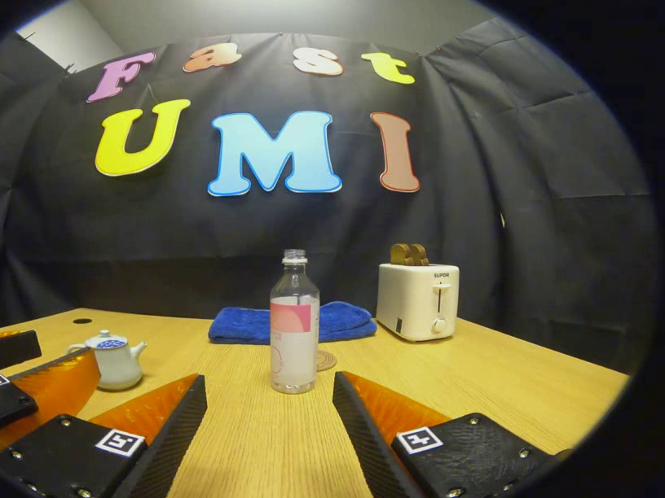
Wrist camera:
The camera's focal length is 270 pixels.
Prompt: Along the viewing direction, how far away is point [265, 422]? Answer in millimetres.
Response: around 202 millimetres

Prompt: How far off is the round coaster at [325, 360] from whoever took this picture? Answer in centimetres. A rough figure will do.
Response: around 38 centimetres

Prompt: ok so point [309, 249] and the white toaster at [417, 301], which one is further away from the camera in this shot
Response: point [309, 249]

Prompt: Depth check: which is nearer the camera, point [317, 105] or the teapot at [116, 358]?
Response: the teapot at [116, 358]

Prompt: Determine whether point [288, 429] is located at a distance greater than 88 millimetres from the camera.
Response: yes

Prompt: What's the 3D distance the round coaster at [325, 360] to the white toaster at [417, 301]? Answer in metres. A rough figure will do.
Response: around 0.22 metres

